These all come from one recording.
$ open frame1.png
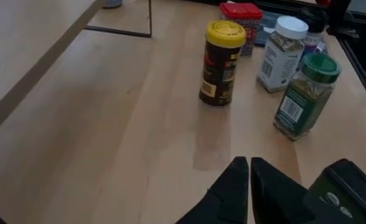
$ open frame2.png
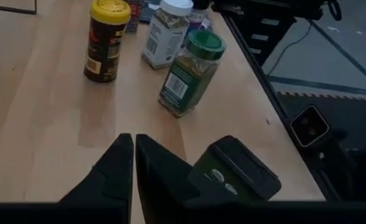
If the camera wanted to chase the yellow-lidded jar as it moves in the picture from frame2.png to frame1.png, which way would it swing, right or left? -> right
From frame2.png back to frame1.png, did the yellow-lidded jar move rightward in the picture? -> yes
